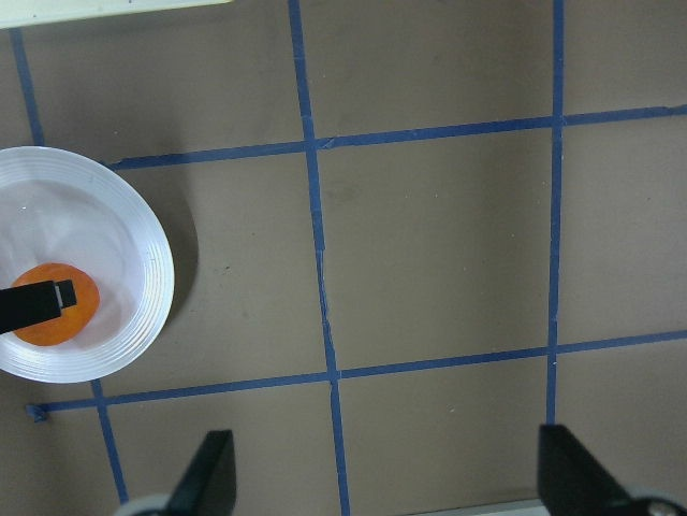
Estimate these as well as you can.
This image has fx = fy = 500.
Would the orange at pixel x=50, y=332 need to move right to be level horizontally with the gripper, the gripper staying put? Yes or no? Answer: Yes
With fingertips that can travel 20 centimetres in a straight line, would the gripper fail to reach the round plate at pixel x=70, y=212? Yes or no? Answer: Yes
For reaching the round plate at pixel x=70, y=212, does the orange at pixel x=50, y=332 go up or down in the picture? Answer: Up
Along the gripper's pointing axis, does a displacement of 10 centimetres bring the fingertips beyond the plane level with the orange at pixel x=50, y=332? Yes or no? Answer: No
